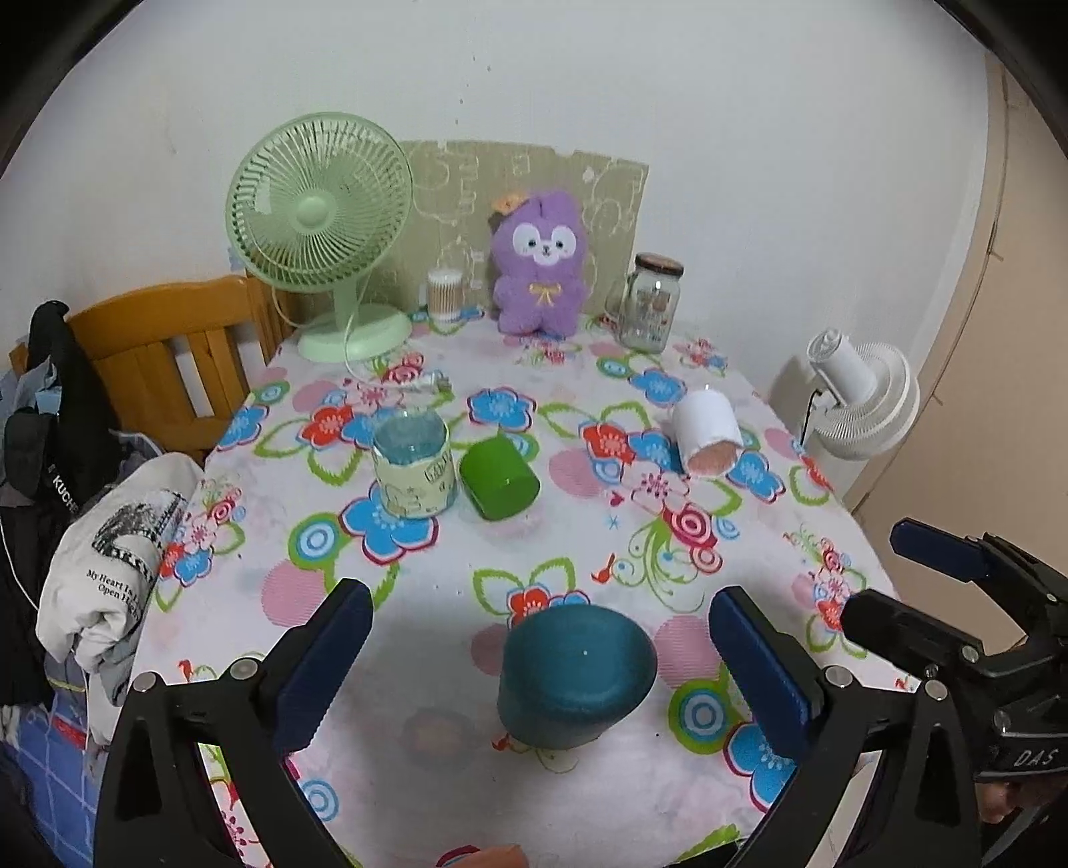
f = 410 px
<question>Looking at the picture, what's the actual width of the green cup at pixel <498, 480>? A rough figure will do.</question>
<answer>5 centimeters</answer>
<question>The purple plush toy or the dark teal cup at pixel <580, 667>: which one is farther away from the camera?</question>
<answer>the purple plush toy</answer>
